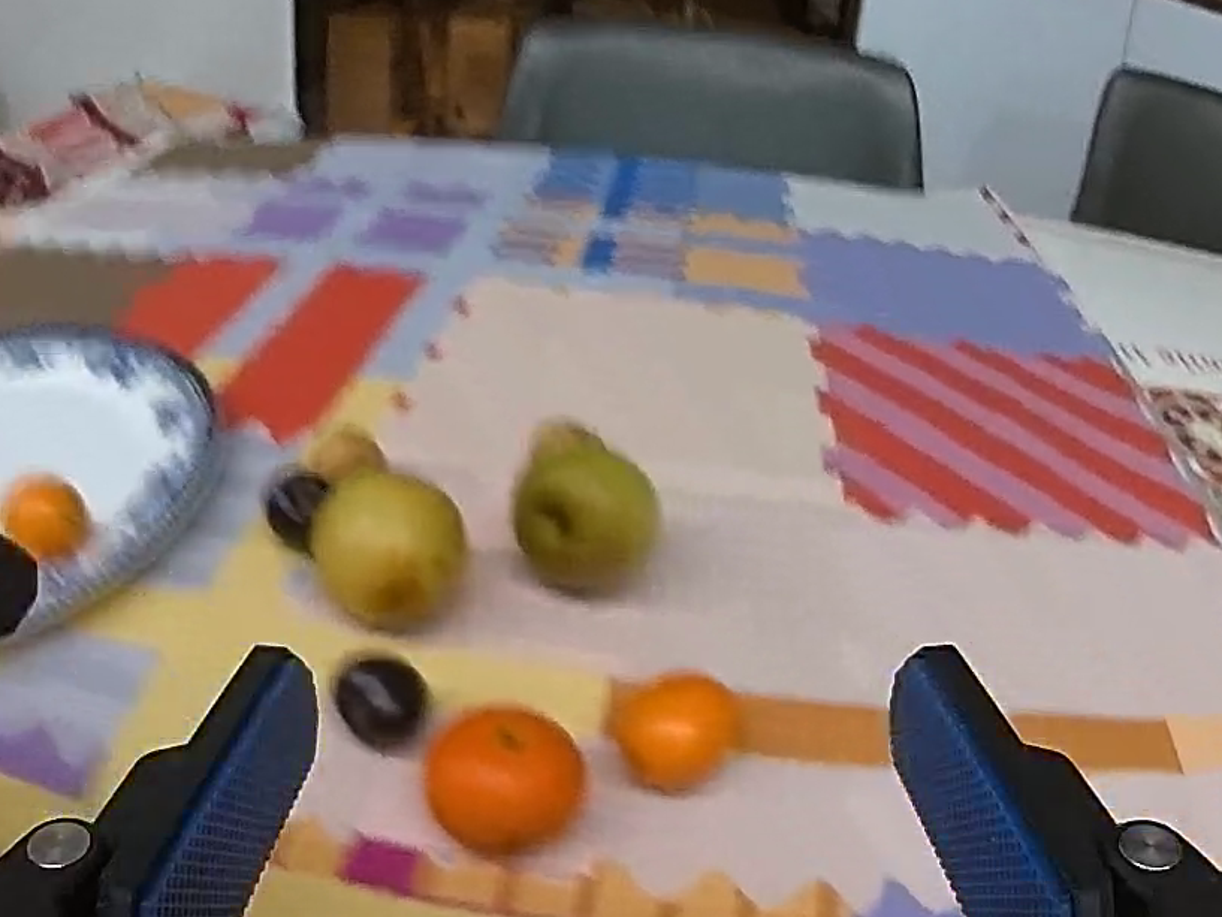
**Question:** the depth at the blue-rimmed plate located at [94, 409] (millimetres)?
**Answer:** Approximately 369 mm

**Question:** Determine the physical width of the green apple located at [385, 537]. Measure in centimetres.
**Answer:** Approximately 4.9 cm

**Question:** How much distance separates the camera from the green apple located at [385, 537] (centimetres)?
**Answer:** Approximately 26.7 cm

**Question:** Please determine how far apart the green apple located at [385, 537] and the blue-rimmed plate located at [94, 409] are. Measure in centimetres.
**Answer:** Approximately 19.6 cm

